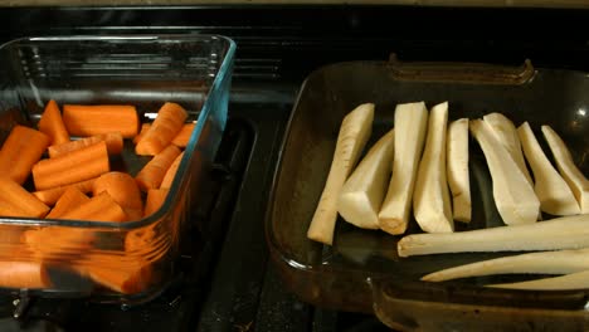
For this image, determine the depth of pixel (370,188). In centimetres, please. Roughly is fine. 81 cm
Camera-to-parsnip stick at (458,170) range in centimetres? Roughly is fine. 85 cm
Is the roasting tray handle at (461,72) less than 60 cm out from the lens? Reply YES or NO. NO
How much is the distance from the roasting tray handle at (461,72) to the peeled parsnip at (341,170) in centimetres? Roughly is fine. 16 cm
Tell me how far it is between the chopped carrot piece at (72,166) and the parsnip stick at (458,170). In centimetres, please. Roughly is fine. 35 cm
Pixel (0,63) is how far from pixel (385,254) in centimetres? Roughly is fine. 44 cm
